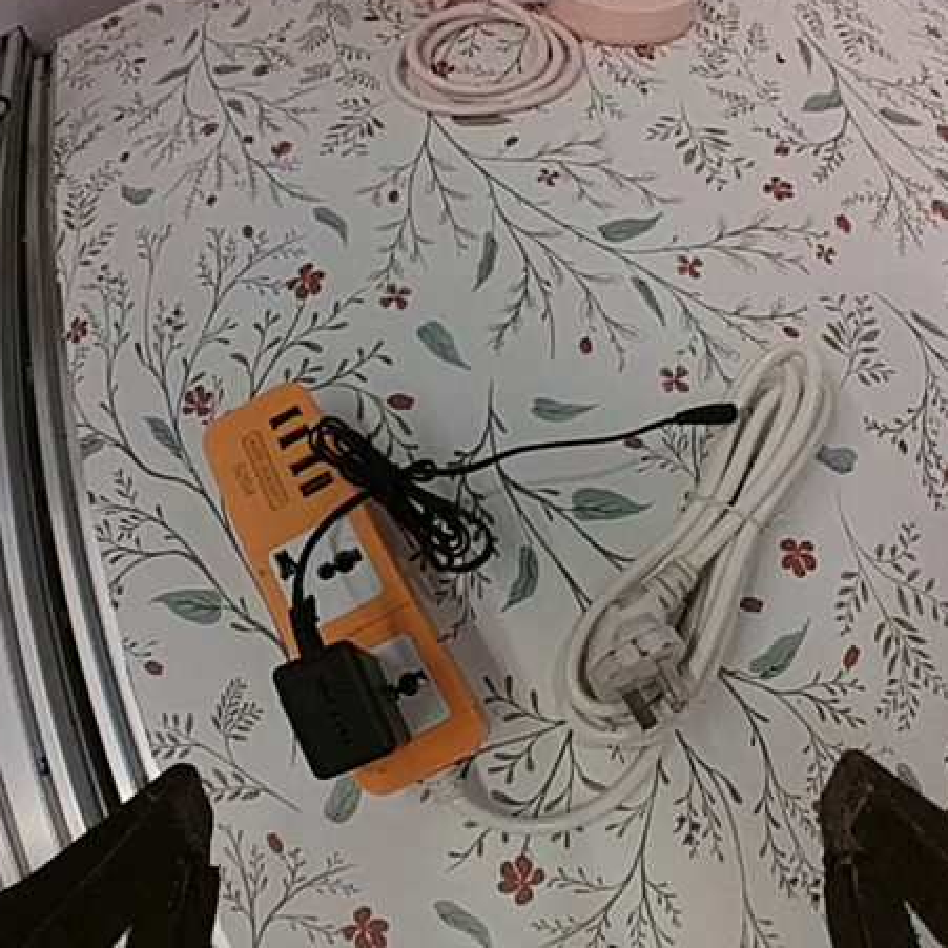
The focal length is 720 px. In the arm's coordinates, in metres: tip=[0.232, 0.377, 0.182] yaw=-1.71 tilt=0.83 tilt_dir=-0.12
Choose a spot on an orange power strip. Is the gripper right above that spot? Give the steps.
Orange power strip: at (278, 486)
Spot straight below the gripper: (525, 758)
Error right in the image ≈ -0.090 m
Error up in the image ≈ 0.100 m
Image right, in the arm's axes = (cos(yaw), sin(yaw)) = (cos(-1.71), sin(-1.71)) = (-0.139, -0.990)
Image up, in the arm's axes = (-sin(yaw), cos(yaw)) = (0.990, -0.139)
Move = error right × image right + error up × image up = -0.090 × (-0.139, -0.990) + 0.100 × (0.990, -0.139) = (0.112, 0.075) m
New position = tip + move = (0.232, 0.377) + (0.112, 0.075) = (0.344, 0.452) m
Distance to move = √(0.112² + 0.075²) = 0.135 m
Lined up (within 0.02 m)? 0.135 ≥ 0.02, so no
